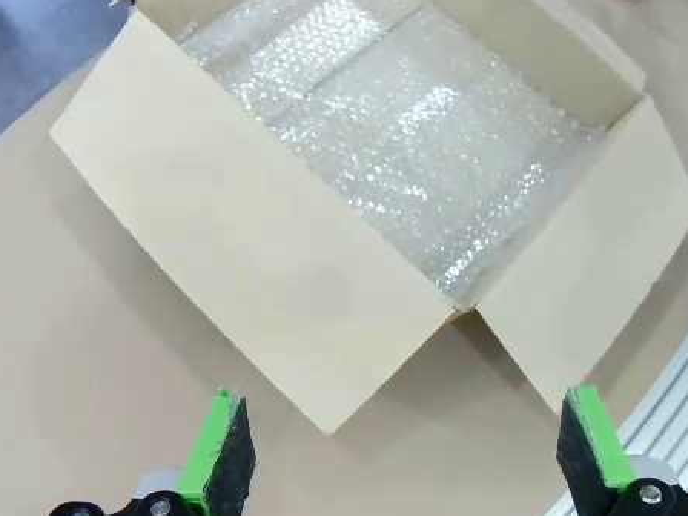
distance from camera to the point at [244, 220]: 38.2 cm
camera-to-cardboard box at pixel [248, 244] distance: 38.2 cm
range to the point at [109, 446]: 40.9 cm
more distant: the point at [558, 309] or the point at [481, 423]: The point at [481, 423]
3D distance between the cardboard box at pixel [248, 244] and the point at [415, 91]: 22.3 cm
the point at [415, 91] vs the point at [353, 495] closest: The point at [353, 495]
